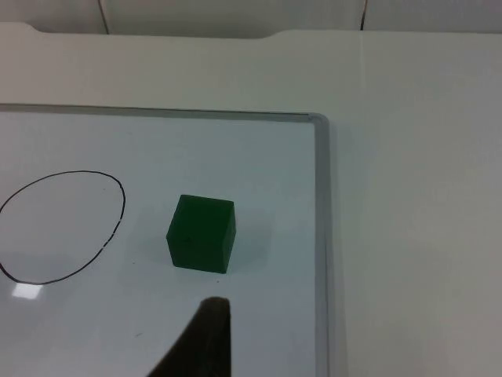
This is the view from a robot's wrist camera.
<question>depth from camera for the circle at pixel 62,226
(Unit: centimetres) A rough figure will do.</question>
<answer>47 centimetres</answer>
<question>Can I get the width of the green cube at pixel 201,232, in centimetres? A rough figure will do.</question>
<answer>6 centimetres</answer>
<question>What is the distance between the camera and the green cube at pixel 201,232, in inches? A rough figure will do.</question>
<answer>16 inches</answer>
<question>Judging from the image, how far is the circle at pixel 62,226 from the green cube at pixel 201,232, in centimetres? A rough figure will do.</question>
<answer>16 centimetres</answer>
